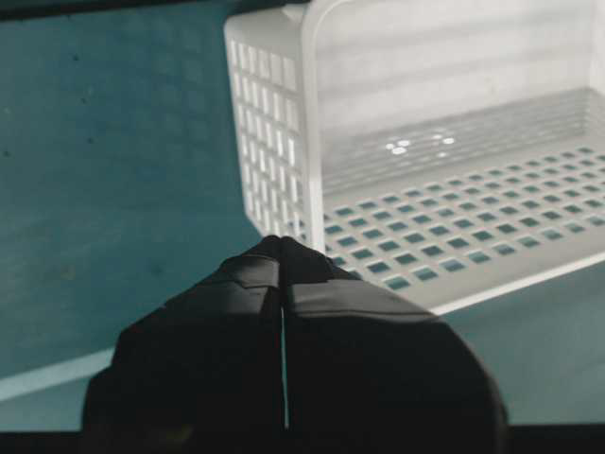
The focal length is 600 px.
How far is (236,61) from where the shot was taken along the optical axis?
29.2cm

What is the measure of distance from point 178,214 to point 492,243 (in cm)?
16.3

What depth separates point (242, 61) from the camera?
282 mm

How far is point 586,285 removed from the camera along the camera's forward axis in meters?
0.491

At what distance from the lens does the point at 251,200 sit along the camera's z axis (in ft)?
1.051

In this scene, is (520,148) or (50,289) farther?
(520,148)

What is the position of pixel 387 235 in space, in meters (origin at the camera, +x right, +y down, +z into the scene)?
(0.049, 0.007, 0.311)

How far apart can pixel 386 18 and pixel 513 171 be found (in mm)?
126

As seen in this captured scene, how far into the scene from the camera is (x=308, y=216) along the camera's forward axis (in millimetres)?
227

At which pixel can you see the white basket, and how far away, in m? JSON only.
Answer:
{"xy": [284, 142], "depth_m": 0.244}

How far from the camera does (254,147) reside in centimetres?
29.2

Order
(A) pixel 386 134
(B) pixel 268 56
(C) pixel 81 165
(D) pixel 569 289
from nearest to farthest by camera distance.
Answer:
(B) pixel 268 56, (C) pixel 81 165, (A) pixel 386 134, (D) pixel 569 289

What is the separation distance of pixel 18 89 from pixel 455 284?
0.710 ft

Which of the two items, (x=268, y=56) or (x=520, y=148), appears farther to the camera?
(x=520, y=148)

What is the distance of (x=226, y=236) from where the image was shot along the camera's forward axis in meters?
0.339

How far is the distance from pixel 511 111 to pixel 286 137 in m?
0.213

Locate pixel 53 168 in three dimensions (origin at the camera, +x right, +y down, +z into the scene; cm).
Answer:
(-11.4, -2.6, 28.7)

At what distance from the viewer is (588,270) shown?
19.18 inches
